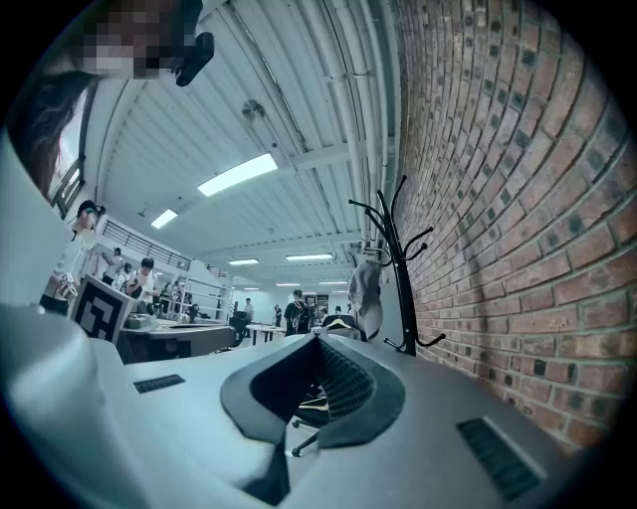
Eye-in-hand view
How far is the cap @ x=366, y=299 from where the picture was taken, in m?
0.50 m
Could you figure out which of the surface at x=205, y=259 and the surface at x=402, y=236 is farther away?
The surface at x=205, y=259
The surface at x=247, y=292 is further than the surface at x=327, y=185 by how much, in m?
1.87 m
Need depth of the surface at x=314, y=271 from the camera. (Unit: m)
4.10 m
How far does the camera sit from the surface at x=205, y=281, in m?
4.01 m
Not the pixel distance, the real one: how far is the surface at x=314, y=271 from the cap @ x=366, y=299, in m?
3.63 m
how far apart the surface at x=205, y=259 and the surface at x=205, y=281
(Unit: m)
0.70 m
